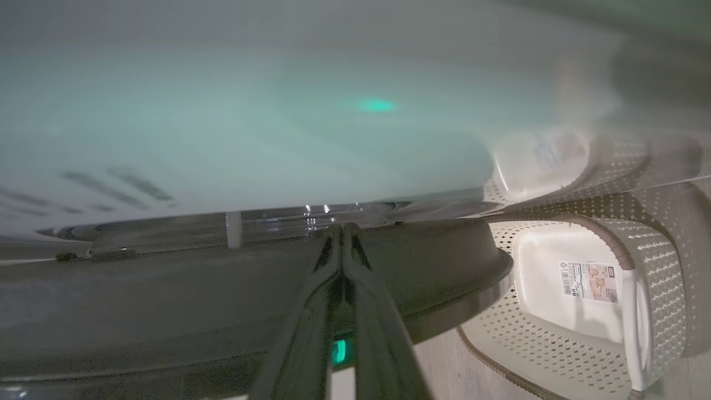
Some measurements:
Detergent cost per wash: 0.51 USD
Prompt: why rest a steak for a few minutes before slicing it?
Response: Resting helps the meat hold on to its juices when you cut it.

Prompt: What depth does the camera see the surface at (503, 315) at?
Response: 49.9 cm

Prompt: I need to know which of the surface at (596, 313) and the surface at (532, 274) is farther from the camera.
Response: The surface at (532, 274)

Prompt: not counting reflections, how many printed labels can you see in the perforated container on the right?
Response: There is one printed label.

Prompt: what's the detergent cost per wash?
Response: It's 0.51 USD per wash.

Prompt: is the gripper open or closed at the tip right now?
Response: It's closed, with the tips touching.

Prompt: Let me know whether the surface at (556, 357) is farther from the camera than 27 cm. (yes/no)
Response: Yes

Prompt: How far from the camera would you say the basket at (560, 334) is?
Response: 43.2 cm

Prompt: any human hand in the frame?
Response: No, no hand visible.

